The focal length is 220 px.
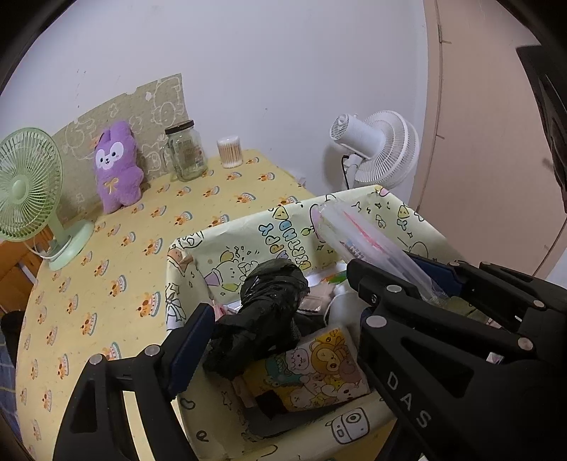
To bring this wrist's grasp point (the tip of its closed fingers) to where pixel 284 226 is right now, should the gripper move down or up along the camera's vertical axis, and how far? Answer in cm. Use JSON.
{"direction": "up", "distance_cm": 5.2}

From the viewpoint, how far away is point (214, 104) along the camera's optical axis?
47.8cm

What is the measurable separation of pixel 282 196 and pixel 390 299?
1.039ft

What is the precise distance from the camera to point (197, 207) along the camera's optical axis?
0.371 metres

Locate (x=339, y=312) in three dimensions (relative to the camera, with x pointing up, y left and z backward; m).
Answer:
(-0.042, -0.035, -0.135)

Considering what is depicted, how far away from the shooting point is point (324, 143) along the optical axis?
0.708 m

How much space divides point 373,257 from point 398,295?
4.2 cm

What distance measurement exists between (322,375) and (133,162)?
0.560m

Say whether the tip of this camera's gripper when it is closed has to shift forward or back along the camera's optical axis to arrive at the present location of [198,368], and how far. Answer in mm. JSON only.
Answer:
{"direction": "back", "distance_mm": 36}

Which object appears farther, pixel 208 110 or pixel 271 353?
pixel 208 110

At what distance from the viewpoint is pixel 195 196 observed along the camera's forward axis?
0.403 m

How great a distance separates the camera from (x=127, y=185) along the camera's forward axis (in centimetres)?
39.7

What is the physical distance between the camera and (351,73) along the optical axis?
0.556 meters

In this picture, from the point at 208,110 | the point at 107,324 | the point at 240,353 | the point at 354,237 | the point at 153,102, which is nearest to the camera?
the point at 240,353

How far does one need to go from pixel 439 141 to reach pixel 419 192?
1.084 ft

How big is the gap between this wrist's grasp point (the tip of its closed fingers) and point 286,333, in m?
0.019

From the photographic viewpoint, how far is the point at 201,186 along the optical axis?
43.4 centimetres

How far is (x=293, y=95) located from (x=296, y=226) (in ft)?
1.919

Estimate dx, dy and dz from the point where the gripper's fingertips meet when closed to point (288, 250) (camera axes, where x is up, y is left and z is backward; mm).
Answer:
(32, -2, -57)

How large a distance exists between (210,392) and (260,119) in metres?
0.657

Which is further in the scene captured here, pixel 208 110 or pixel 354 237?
pixel 208 110

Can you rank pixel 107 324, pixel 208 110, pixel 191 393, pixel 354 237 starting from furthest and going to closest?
pixel 208 110 > pixel 107 324 > pixel 354 237 > pixel 191 393

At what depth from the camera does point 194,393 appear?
7.7 cm

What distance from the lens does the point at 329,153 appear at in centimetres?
74.5

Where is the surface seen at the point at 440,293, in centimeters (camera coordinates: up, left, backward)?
(-2.5, -8.5, -9.7)

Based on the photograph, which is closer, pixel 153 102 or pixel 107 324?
pixel 107 324

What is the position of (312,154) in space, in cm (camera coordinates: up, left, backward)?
(32.8, -9.3, -71.9)
